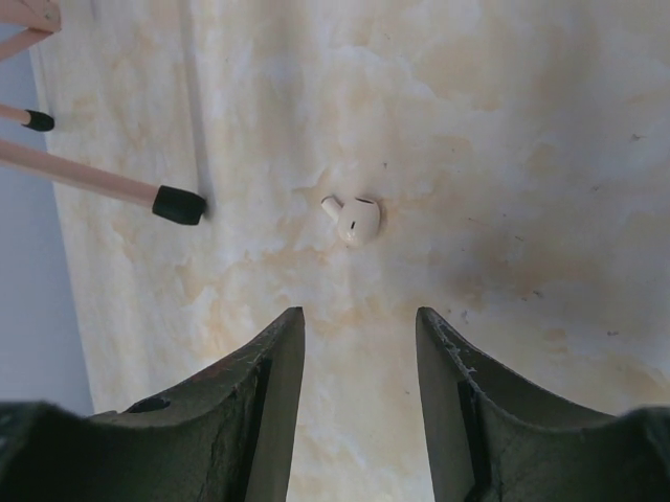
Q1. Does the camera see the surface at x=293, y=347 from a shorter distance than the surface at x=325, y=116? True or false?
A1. True

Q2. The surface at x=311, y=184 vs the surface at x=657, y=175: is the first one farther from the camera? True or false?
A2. True

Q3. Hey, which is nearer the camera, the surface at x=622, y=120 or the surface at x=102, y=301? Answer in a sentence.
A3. The nearer one is the surface at x=622, y=120.

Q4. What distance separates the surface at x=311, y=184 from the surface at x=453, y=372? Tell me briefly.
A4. Roughly 12.7 cm.

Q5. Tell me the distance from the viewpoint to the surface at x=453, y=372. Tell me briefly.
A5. About 8.8 cm from the camera.

